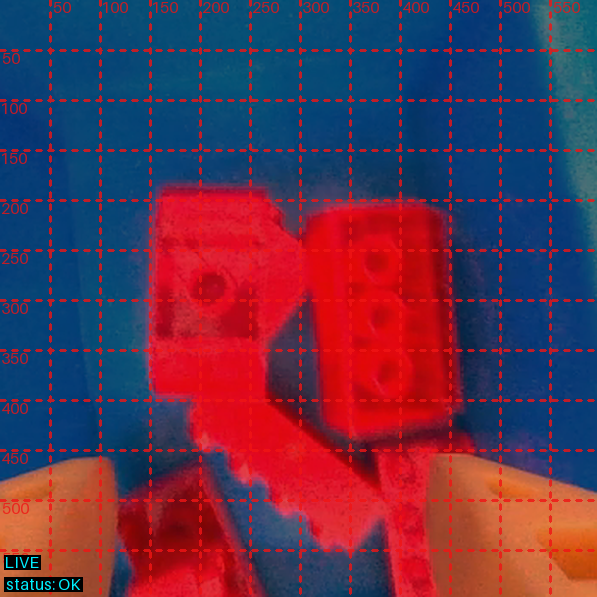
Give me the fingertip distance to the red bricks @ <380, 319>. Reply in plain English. 11.3 centimetres, roughly.
